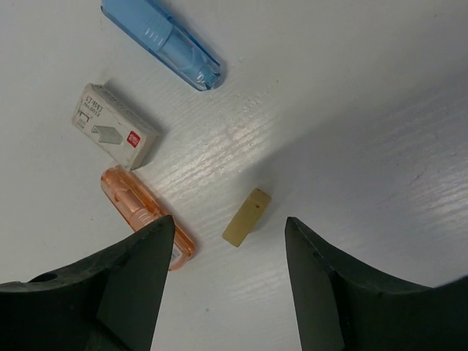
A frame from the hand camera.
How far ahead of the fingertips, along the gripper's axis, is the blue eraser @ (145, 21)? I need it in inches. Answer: 4.0 inches
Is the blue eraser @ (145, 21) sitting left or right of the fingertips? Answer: left
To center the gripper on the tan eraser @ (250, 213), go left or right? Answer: right
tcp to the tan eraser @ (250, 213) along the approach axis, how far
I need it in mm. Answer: 22 millimeters
